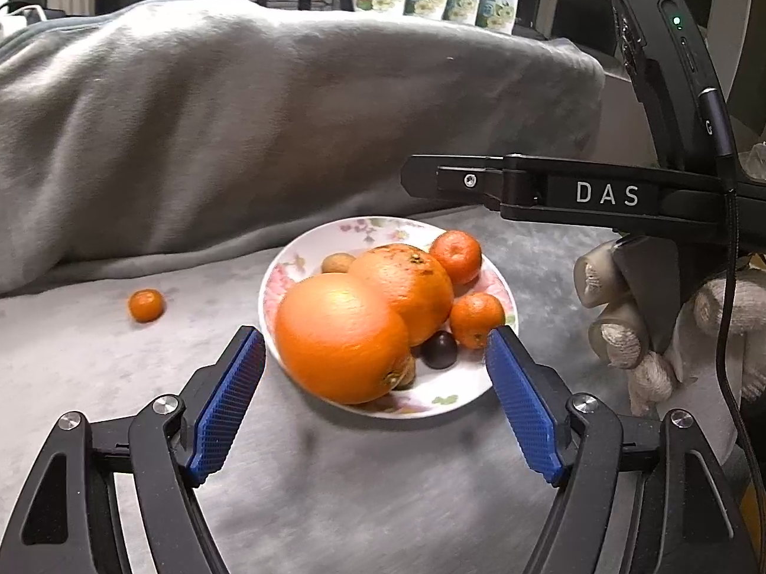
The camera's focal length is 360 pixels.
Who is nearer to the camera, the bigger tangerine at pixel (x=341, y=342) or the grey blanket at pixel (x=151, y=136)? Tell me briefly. The bigger tangerine is nearer the lens.
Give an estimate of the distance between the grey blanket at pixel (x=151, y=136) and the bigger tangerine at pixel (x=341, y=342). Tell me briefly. Looks like 202 millimetres.
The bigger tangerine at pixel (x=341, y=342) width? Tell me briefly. Somewhere near 69 millimetres.
